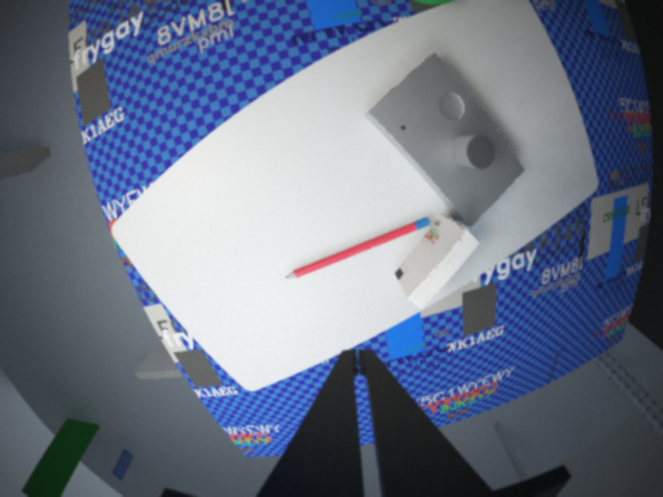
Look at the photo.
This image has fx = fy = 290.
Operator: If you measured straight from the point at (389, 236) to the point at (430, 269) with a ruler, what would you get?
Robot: Approximately 0.053 m
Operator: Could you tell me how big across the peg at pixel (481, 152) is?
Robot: Approximately 0.026 m
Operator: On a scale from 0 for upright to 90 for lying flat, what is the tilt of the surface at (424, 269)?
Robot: Approximately 1 degree
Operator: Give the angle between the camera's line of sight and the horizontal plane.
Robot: Approximately 70 degrees
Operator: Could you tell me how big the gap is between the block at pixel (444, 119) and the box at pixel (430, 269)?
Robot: Approximately 0.005 m
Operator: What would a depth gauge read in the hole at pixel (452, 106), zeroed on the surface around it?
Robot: Approximately 0.004 m
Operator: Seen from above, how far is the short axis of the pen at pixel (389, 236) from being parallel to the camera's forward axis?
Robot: Approximately 23 degrees
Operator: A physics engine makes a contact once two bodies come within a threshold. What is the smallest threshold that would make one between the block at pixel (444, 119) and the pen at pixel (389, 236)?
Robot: Approximately 0.022 m
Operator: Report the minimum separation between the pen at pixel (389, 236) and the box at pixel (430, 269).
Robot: Approximately 0.005 m
